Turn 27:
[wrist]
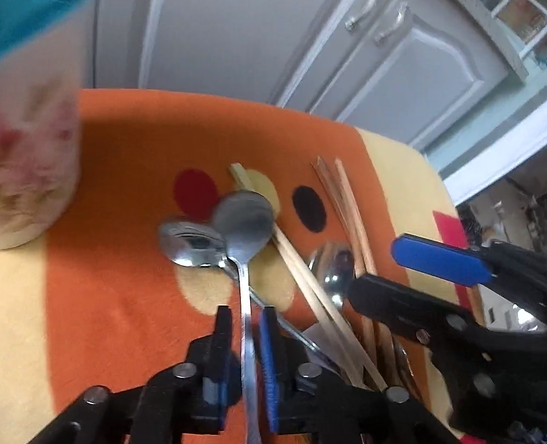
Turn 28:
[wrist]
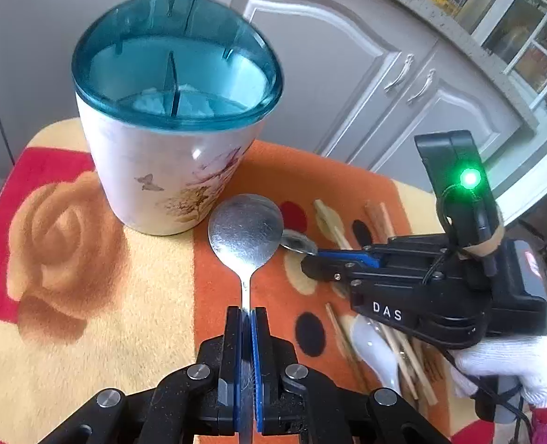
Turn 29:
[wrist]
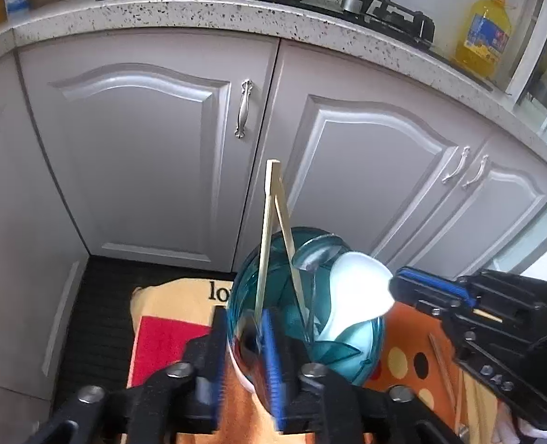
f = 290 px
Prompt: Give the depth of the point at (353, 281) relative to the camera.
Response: 8 inches.

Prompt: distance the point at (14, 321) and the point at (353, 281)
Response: 24 inches.

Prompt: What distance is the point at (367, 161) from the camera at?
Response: 21 inches.

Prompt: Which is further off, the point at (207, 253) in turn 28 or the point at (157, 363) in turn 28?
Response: The point at (207, 253) in turn 28.

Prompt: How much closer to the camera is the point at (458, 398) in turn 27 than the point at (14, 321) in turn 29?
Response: 12 inches.

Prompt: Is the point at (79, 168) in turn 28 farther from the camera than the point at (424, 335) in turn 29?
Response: No.

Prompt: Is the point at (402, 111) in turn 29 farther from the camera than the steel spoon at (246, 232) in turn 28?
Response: Yes.

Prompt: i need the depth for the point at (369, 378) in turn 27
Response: 6 inches.

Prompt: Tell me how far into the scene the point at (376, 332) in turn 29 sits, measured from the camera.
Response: 8 inches.

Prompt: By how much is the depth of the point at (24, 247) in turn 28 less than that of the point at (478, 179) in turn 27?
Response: 20 inches.

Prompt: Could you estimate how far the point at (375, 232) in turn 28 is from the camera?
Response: 12 inches.

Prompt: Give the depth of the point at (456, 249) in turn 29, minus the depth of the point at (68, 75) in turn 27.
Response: 28 inches.

